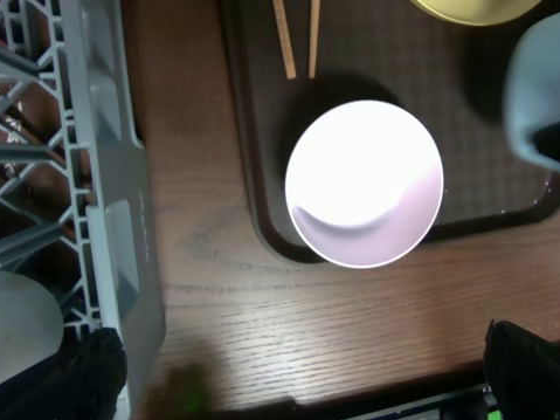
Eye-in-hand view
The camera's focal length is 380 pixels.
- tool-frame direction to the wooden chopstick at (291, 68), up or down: Up
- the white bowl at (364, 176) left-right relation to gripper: Right
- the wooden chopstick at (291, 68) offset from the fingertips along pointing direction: 24.1 centimeters
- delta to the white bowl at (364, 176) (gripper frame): 5.5 centimeters right / 4.0 centimeters down / 22.3 centimeters forward
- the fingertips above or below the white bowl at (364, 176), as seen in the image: Below
